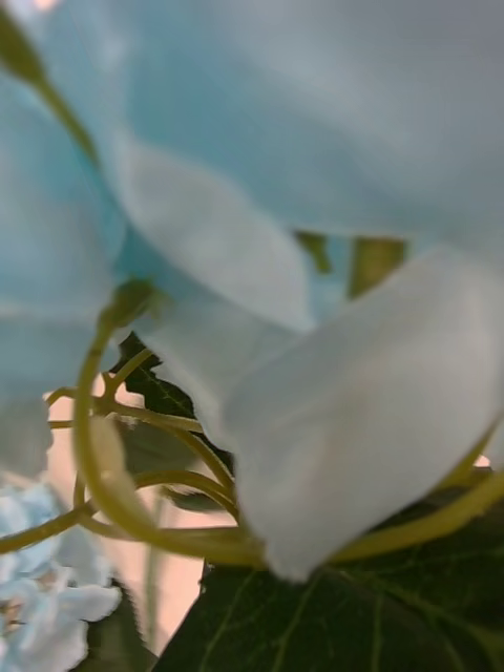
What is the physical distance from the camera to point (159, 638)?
0.860 ft

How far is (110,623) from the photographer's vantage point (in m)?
0.257

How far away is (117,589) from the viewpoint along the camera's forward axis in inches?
10.43

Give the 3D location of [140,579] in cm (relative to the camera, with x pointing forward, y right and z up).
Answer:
(26.7, -6.9, -15.8)

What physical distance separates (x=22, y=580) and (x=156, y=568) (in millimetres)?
83

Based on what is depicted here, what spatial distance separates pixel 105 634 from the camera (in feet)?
0.832

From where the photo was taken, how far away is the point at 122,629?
0.255 metres

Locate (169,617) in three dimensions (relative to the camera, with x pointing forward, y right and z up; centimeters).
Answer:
(25.8, -4.9, -17.8)

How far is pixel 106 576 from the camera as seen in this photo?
26.8 centimetres

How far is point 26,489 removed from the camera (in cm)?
29.2

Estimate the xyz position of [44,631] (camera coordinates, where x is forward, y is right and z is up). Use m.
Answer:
(0.232, -0.115, -0.168)

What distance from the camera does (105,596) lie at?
0.260m

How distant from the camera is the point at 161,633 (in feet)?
0.858
